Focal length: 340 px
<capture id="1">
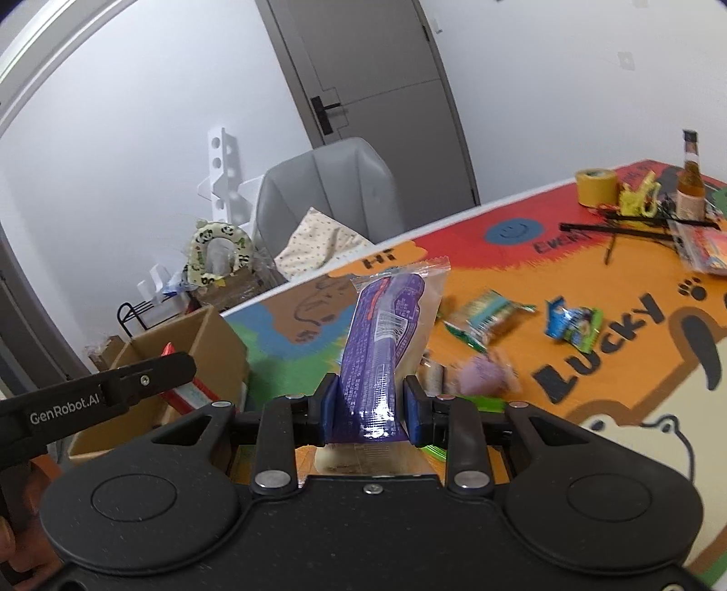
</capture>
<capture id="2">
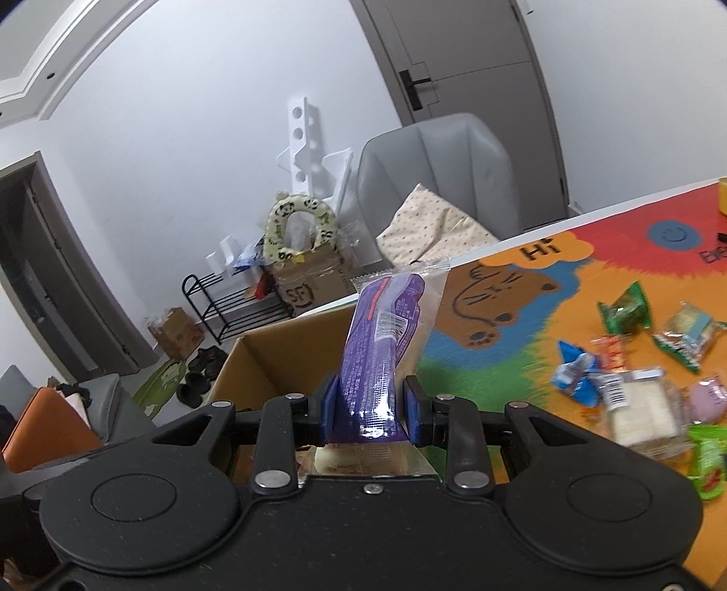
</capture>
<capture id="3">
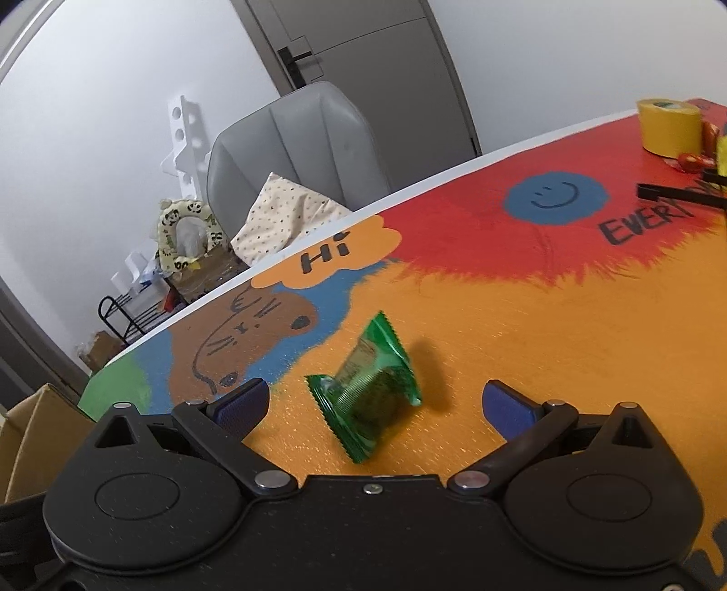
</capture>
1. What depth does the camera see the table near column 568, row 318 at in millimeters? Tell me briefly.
166 mm or so.
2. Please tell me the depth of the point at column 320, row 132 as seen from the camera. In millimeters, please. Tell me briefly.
Maybe 784 mm.
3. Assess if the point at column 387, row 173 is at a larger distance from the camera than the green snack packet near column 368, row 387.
Yep.
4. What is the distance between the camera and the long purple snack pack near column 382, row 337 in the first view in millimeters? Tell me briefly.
Maybe 140 mm.
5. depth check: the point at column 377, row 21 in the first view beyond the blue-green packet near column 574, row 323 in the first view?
Yep.
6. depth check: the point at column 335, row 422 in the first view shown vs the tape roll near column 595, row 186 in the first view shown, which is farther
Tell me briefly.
The tape roll near column 595, row 186 in the first view shown, by depth.
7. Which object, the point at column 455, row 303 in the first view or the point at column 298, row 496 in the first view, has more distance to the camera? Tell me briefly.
Probably the point at column 455, row 303 in the first view.
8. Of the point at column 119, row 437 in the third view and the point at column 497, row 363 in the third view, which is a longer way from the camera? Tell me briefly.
The point at column 497, row 363 in the third view, by depth.
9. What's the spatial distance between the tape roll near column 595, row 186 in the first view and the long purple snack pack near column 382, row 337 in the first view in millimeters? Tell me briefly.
Estimated: 513 mm.
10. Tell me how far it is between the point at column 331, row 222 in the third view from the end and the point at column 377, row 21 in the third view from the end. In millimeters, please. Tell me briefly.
Just about 1399 mm.
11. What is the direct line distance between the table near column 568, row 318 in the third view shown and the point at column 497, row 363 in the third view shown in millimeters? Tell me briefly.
approx 49 mm
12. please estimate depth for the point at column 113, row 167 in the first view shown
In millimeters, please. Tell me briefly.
Close to 1543 mm.
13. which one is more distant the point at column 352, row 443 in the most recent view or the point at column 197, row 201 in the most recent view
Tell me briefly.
Looks like the point at column 197, row 201 in the most recent view.
